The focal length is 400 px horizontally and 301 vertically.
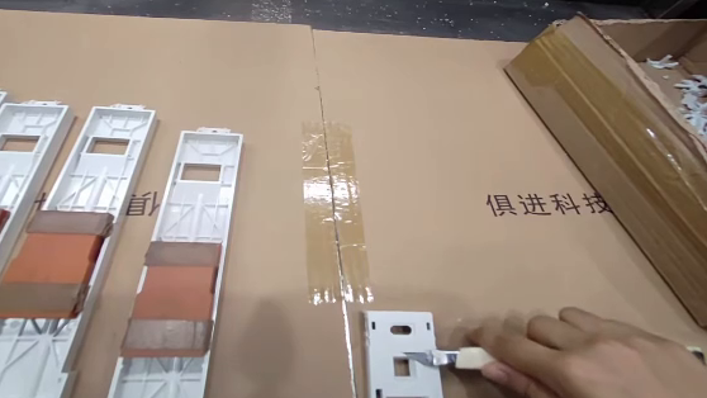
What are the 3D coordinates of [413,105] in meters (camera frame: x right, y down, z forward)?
(0.057, -0.123, 0.389)

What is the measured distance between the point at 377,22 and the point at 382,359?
0.434 metres

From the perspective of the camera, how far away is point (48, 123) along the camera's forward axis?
0.291m

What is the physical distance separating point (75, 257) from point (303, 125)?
0.211 meters

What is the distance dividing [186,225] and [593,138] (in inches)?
14.23

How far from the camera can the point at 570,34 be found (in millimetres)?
367

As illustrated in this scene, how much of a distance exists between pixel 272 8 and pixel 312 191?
303mm

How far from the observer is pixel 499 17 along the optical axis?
499 millimetres

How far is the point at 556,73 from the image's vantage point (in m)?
0.387

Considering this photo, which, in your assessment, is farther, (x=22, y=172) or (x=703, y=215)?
(x=703, y=215)

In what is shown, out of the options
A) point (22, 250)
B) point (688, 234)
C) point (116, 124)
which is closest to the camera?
point (22, 250)

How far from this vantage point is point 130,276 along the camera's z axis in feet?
0.903

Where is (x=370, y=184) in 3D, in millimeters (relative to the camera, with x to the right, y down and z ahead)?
(12, -18, 340)

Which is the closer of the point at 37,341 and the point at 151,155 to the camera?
the point at 37,341

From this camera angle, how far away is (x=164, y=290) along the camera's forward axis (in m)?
0.247

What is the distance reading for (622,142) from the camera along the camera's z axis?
357 mm

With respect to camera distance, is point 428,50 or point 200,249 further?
point 428,50

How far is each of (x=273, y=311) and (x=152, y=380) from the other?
0.082m

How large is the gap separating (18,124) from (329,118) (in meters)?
0.258

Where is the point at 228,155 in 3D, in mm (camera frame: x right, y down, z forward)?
(-102, -46, 313)

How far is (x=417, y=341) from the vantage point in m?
0.290

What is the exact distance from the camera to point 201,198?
0.297 m

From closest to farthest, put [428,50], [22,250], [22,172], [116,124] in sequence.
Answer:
[22,250], [22,172], [116,124], [428,50]
